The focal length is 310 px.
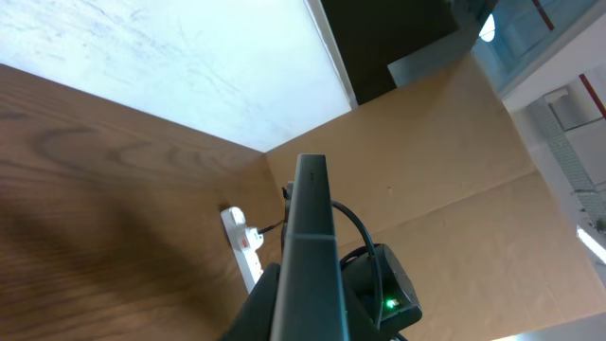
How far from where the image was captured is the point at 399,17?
79.8 cm

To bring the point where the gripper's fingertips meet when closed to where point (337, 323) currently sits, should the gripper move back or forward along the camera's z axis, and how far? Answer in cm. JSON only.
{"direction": "back", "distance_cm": 3.5}

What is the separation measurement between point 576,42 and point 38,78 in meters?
2.140

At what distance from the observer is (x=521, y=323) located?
0.834 meters

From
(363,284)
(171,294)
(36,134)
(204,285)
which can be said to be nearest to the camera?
(363,284)

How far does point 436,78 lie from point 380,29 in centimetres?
27.6

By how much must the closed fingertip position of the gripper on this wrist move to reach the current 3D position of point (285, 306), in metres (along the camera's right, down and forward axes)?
(-0.003, -0.007, -0.035)

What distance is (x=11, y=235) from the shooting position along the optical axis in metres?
0.303

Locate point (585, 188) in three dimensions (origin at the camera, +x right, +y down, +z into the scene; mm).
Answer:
(2448, 159, 2662)

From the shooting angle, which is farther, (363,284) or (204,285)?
(204,285)

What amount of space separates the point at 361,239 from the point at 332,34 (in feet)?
2.059

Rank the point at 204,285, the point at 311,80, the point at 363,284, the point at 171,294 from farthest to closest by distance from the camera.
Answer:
1. the point at 311,80
2. the point at 204,285
3. the point at 171,294
4. the point at 363,284

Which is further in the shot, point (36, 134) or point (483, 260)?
point (483, 260)

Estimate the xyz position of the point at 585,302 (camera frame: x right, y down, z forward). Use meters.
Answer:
(0.732, 0.345, 0.799)

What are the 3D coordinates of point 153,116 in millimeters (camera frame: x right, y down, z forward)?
(-298, -106, 601)

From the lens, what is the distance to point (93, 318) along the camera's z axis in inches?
13.45

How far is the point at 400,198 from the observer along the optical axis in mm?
970

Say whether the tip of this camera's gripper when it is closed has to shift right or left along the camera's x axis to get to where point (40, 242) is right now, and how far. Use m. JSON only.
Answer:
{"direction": "left", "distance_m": 0.281}

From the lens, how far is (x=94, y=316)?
0.344 meters

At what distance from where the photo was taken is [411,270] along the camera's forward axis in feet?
3.080

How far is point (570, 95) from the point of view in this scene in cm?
256.8

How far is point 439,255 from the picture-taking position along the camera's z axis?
3.016ft

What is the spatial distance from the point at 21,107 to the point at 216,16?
0.264 metres

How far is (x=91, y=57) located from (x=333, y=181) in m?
0.763

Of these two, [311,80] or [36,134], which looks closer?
[36,134]

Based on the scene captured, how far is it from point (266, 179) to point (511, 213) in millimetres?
754

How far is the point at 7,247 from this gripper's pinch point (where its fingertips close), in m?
0.354
